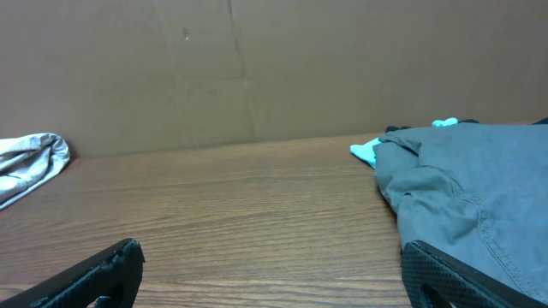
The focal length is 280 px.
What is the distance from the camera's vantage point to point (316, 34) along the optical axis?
1.812 ft

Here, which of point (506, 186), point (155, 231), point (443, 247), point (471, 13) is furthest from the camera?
point (471, 13)

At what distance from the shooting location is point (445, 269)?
7.2cm

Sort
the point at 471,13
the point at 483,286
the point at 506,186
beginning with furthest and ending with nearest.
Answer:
the point at 471,13
the point at 506,186
the point at 483,286

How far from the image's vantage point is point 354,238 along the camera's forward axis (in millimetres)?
342

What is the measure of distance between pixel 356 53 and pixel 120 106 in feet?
1.752

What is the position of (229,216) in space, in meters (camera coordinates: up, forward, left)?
(-0.094, 0.415, 0.062)

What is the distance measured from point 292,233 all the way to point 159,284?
0.169 meters

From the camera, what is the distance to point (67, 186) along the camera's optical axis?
22.54 inches

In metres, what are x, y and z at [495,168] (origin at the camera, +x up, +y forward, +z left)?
(-0.020, 0.338, -0.275)

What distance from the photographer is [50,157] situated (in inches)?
25.07

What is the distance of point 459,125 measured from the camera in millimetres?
467

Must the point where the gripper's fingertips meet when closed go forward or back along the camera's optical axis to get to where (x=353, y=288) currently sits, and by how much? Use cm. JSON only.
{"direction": "forward", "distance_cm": 18.6}

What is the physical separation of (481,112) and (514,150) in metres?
0.283

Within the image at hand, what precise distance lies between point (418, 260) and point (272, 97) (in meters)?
0.551

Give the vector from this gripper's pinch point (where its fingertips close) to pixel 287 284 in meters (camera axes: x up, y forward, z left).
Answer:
(-0.106, 0.200, -0.017)

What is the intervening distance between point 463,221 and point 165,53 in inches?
22.88

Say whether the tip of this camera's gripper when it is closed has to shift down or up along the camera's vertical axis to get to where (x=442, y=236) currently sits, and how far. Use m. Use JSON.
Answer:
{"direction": "down", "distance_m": 0.047}

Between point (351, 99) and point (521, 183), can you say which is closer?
point (521, 183)

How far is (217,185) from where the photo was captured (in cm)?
49.9

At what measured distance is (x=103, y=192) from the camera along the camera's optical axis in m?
0.530

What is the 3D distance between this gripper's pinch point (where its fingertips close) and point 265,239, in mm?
277

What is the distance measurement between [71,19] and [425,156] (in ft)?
2.274

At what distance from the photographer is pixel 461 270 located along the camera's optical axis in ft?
0.224

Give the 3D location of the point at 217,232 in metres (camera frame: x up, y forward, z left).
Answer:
(-0.110, 0.385, 0.075)

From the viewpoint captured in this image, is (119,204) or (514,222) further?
(119,204)

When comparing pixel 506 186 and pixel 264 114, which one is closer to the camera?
pixel 506 186
